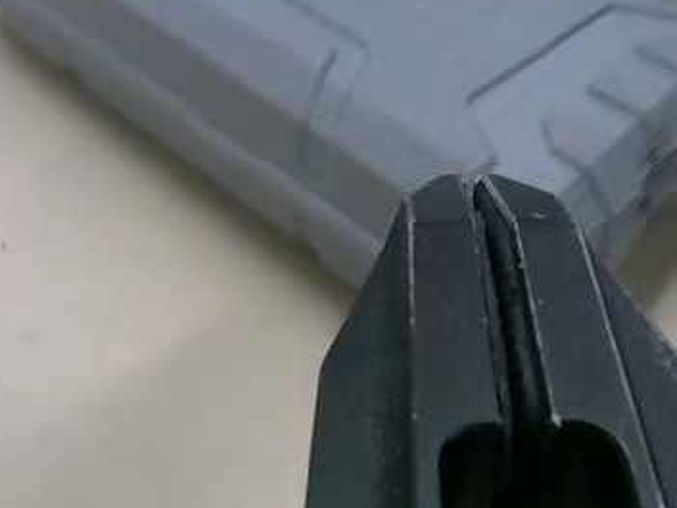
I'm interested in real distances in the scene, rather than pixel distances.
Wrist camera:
Point (160, 271) and point (522, 342) are 12.6 cm apart.
Between point (160, 271) and point (593, 363), the more distant from the lens is point (160, 271).
The distance between the lens and point (664, 183) is 18.1 cm.
The range from the camera to point (522, 342) is 6.2 cm.
Looking through the camera, point (513, 94) is about 16.0 cm away.
The Euclidean distance from point (154, 252) to point (593, 363) measures 13.5 cm.
In camera coordinates, point (413, 43) has a depth of 17.1 cm.
The photo places point (154, 252) at a depth of 17.9 cm.
